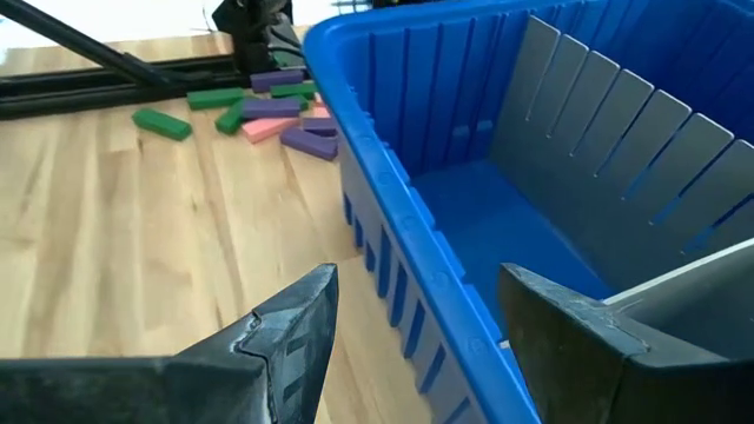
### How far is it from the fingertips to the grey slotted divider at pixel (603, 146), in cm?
30.7

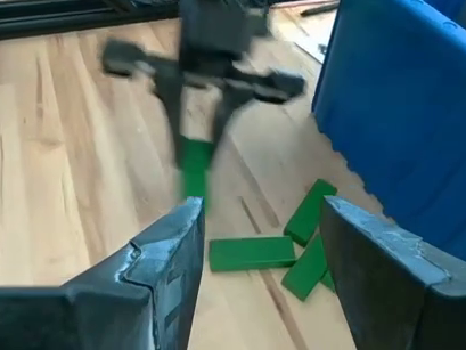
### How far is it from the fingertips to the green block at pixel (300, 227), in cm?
25.3

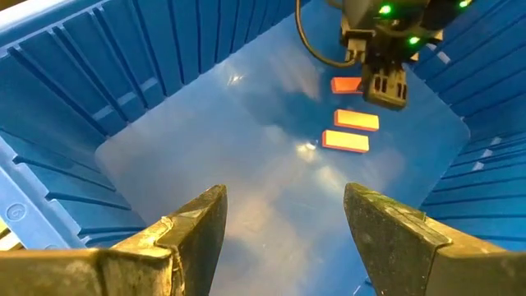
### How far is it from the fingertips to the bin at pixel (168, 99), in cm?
27.2

